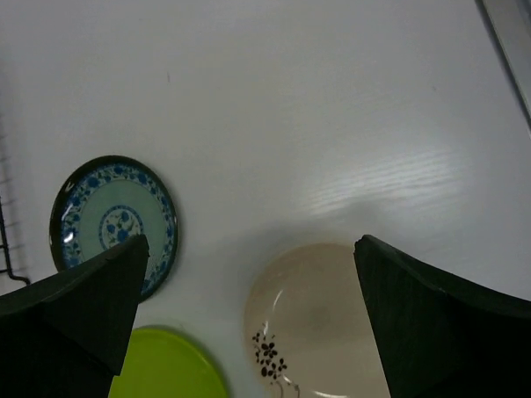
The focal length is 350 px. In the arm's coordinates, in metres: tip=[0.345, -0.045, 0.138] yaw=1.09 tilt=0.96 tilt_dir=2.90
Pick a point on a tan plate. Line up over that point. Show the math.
Tan plate: at (310, 344)
Where the gripper would land: (310, 226)
Error right in the picture ≈ -0.001 m
Error up in the picture ≈ -0.100 m
Picture right, in the arm's axes = (cos(yaw), sin(yaw)) = (cos(1.09), sin(1.09)) = (0.462, 0.887)
Picture up, in the arm's axes = (-sin(yaw), cos(yaw)) = (-0.887, 0.462)
Move = error right × picture right + error up × picture up = -0.001 × (0.462, 0.887) + (-0.100) × (-0.887, 0.462) = (0.088, -0.047) m
Goal = tip + move = (0.345, -0.045) + (0.088, -0.047) = (0.433, -0.092) m
Length of the move = √(0.088² + (-0.047)²) = 0.100 m
Lined up already (within 0.02 m)? 0.100 ≥ 0.02, so no
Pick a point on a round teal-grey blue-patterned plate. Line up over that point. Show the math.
Round teal-grey blue-patterned plate: at (113, 199)
Where the gripper would land: (310, 226)
Error right in the picture ≈ -0.199 m
Error up in the picture ≈ 0.026 m
Picture right, in the arm's axes = (cos(yaw), sin(yaw)) = (cos(1.09), sin(1.09)) = (0.462, 0.887)
Picture up, in the arm's axes = (-sin(yaw), cos(yaw)) = (-0.887, 0.462)
Move = error right × picture right + error up × picture up = -0.199 × (0.462, 0.887) + 0.026 × (-0.887, 0.462) = (-0.115, -0.165) m
Goal = tip + move = (0.345, -0.045) + (-0.115, -0.165) = (0.230, -0.210) m
Length of the move = √((-0.115)² + (-0.165)²) = 0.201 m
Lined up already (within 0.02 m)? 0.201 ≥ 0.02, so no
